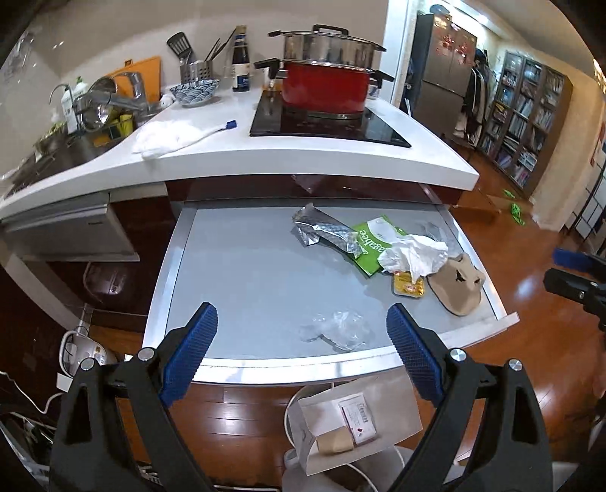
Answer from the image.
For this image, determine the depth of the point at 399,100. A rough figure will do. 2.06 meters.
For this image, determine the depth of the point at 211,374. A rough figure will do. 0.20 meters.
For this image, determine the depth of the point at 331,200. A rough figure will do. 0.44 meters.
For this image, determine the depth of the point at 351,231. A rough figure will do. 0.35 meters.
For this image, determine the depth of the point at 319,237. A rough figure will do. 0.37 meters.
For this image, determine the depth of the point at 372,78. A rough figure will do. 0.42 meters.
